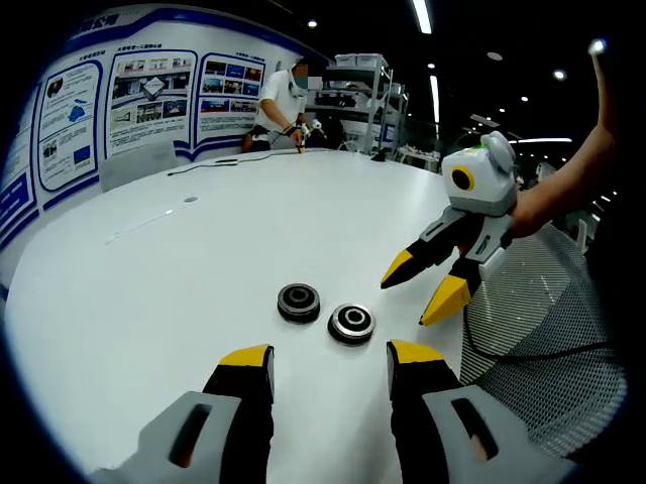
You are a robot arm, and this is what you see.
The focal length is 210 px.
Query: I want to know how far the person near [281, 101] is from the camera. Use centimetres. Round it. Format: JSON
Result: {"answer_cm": 126}
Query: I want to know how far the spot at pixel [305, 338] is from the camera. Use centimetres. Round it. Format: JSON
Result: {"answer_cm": 19}
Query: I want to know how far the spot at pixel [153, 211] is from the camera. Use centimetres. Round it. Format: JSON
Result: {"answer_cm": 38}
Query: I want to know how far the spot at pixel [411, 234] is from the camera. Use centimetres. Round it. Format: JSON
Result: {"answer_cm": 41}
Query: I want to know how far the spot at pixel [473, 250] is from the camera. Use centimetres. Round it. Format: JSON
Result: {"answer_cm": 16}
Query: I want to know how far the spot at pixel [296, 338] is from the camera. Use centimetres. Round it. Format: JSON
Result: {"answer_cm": 18}
